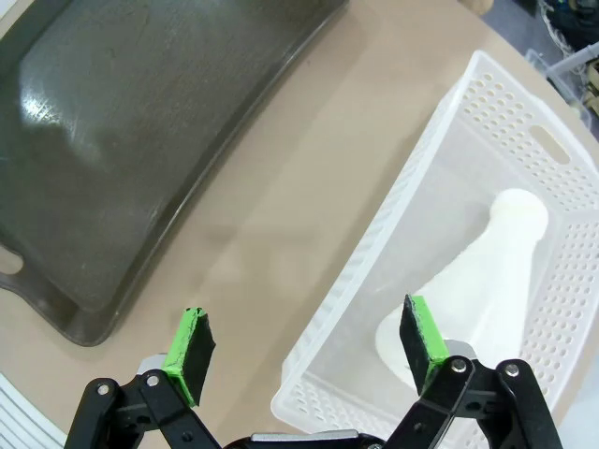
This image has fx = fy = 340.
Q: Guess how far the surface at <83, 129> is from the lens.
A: Around 232 millimeters.
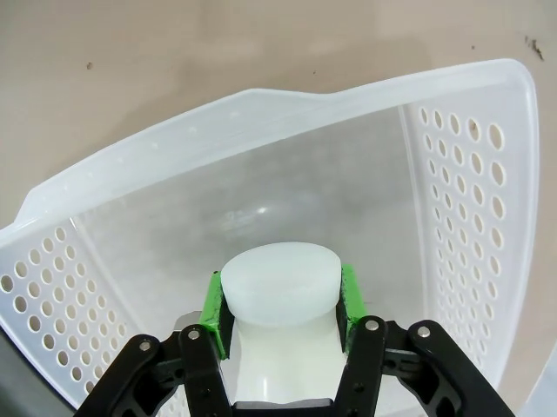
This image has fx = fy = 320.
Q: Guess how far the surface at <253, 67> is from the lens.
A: Around 128 millimeters.
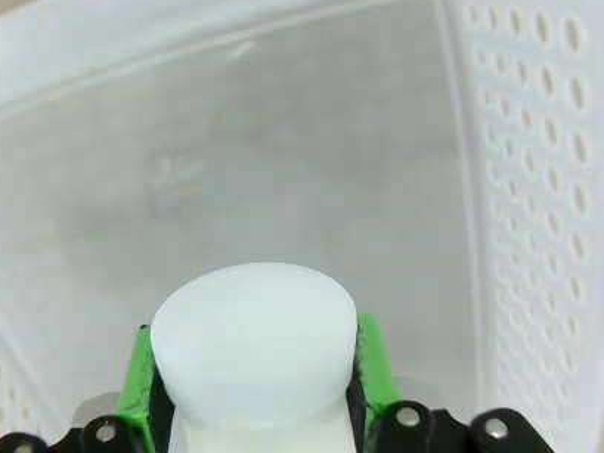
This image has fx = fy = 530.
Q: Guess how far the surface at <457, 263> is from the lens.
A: Around 189 millimeters.
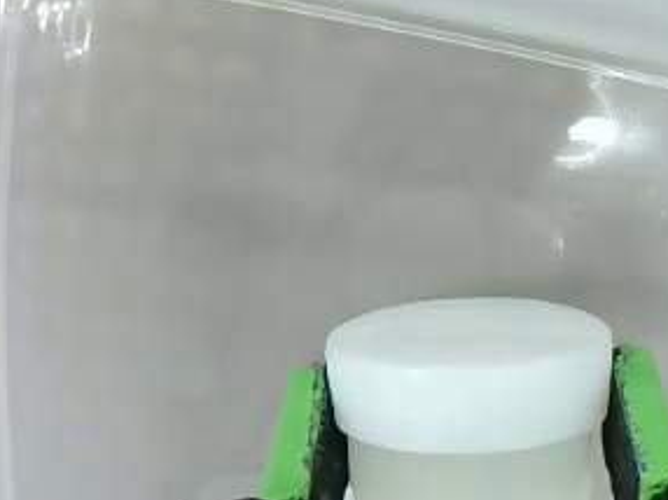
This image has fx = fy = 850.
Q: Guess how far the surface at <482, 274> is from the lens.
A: Around 177 millimeters.
